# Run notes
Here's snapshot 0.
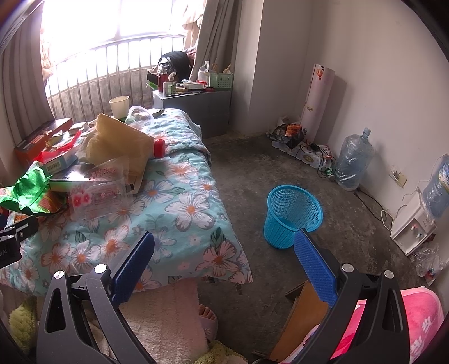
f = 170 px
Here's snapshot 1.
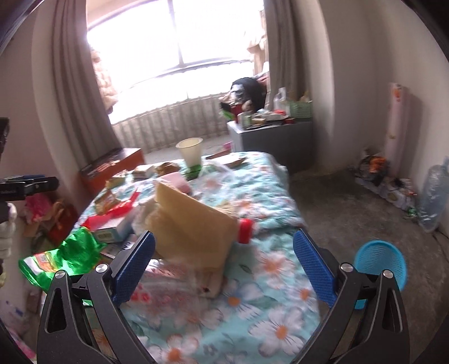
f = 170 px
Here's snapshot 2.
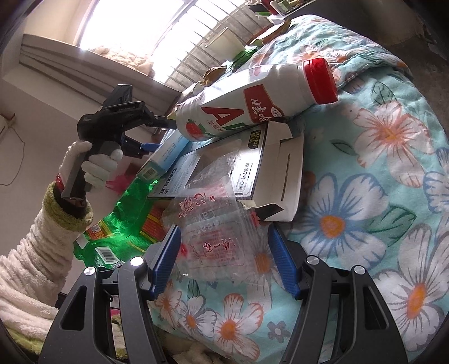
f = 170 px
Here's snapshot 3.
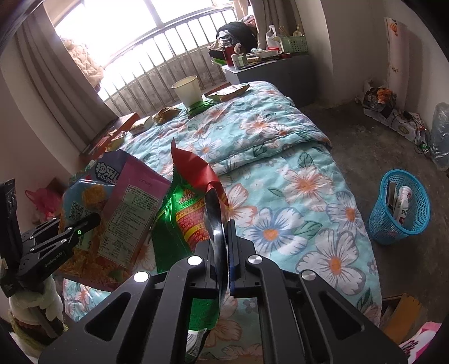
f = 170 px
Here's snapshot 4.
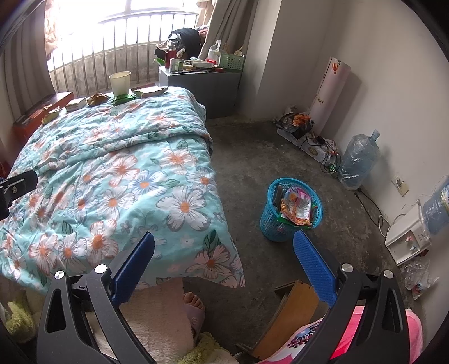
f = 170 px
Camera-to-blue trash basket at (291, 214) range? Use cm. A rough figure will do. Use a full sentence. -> The camera depth at the blue trash basket at (291, 214) is 58cm.
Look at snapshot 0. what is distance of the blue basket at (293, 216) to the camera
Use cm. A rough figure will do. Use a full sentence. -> The camera sees the blue basket at (293, 216) at a depth of 82cm.
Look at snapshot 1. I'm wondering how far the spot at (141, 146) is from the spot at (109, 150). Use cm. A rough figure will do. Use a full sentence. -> Between the spot at (109, 150) and the spot at (141, 146), the distance is 103cm.
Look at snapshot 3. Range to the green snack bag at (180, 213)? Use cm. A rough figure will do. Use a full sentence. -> The green snack bag at (180, 213) has a depth from the camera of 17cm.
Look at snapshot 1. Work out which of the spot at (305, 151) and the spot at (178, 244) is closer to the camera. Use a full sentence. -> Out of the spot at (305, 151) and the spot at (178, 244), closest to the camera is the spot at (178, 244).
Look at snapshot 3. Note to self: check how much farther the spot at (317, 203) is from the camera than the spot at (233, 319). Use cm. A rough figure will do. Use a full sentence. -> The depth offset of the spot at (317, 203) relative to the spot at (233, 319) is 5cm.
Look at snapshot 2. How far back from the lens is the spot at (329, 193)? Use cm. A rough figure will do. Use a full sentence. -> The camera is separated from the spot at (329, 193) by 10cm.
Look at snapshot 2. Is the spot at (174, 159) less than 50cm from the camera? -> yes
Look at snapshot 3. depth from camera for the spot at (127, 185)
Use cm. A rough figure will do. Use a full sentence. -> The range from the camera to the spot at (127, 185) is 20cm.
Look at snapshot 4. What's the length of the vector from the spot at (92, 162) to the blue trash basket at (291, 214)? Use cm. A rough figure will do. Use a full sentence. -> Measured in 3D, the distance from the spot at (92, 162) to the blue trash basket at (291, 214) is 61cm.
